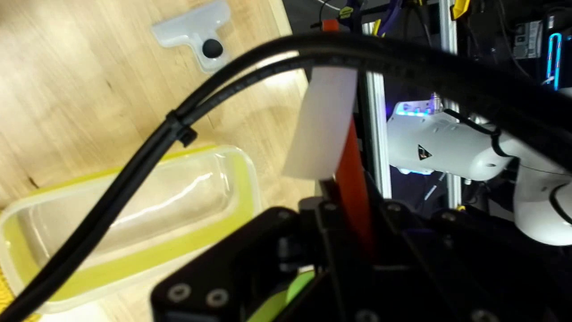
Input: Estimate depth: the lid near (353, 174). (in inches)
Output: 5.5
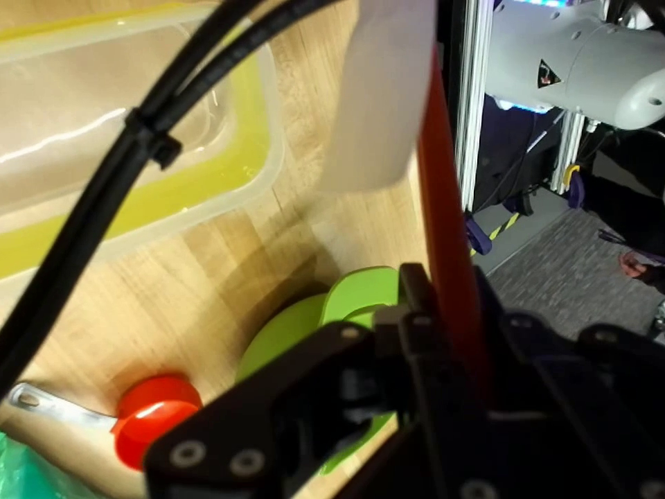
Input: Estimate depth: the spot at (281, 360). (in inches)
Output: 4.3
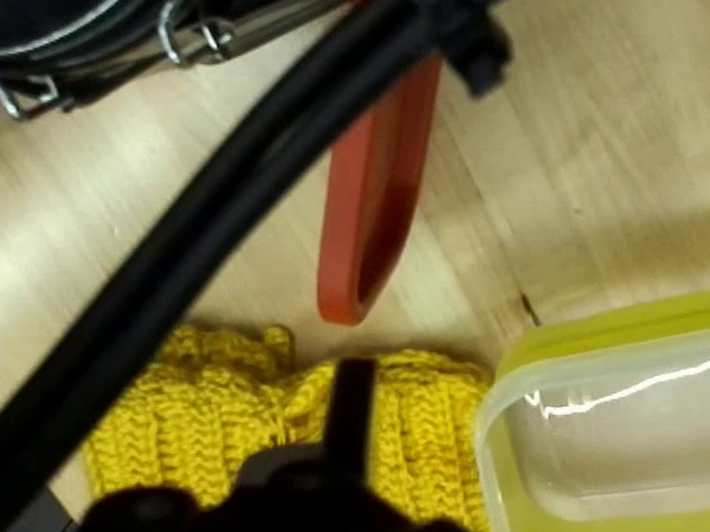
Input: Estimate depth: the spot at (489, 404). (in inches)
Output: 12.3
